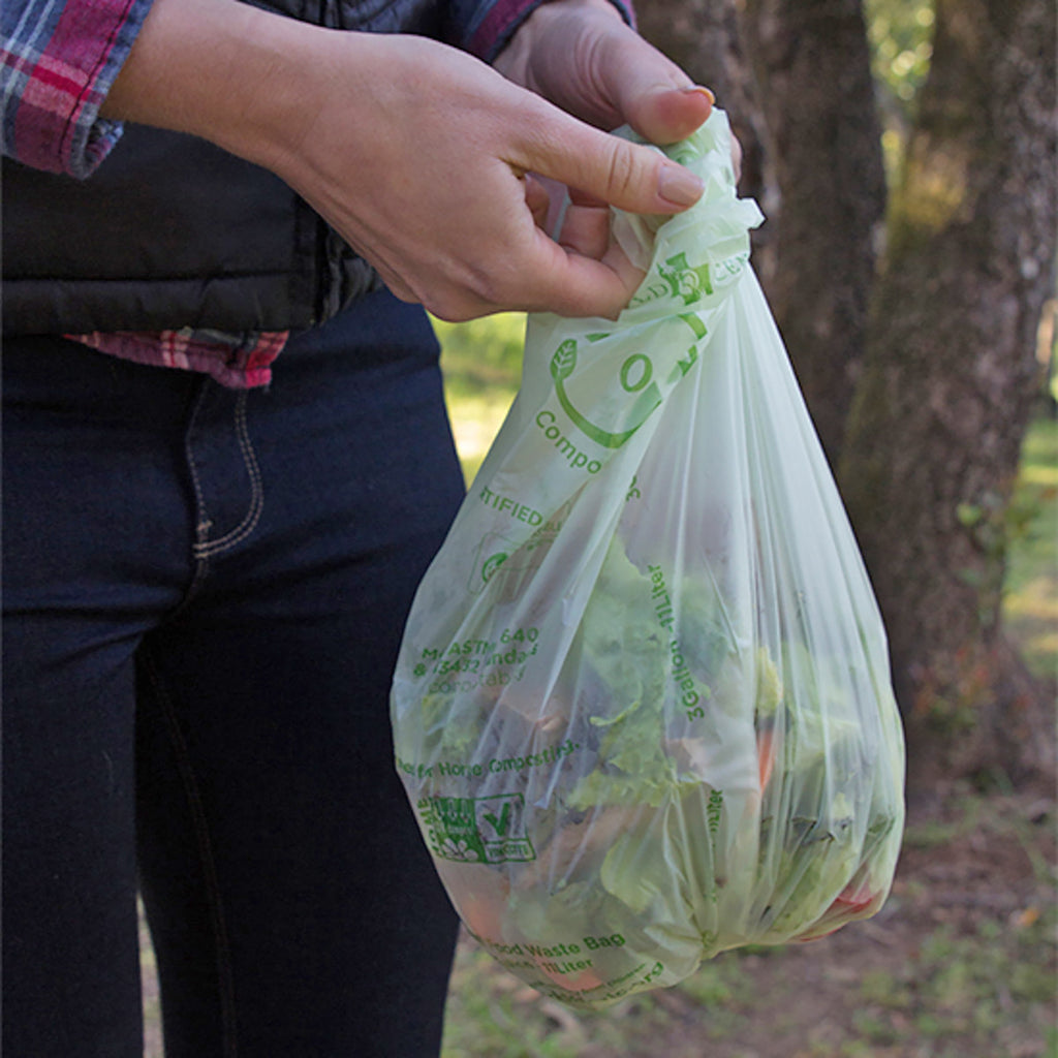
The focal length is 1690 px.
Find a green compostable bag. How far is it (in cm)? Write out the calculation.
Location: (652, 645)
Edge pixels: (626, 994), (715, 112)
Size in pixels = √((715 − 626)² + (994 − 112)²) = 886 px
Physical size ≈ 32.0 cm
Depth = focal length × physical size / size in pixels = 1690 × 32.0 / 886 = 61.0 cm
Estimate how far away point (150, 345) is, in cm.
60.6
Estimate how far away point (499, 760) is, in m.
0.602
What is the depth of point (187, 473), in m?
0.616
